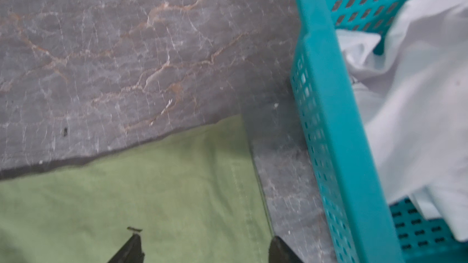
gripper close to the teal basket at (412, 252): should it move right or left to back off? left
Horizontally in the photo, is the path from the green cloth at (39, 230) to the teal basket at (412, 252) to the right or to the left? right
which way vertically in the image should the gripper go to move toward the teal basket at (412, 252), down or up? down
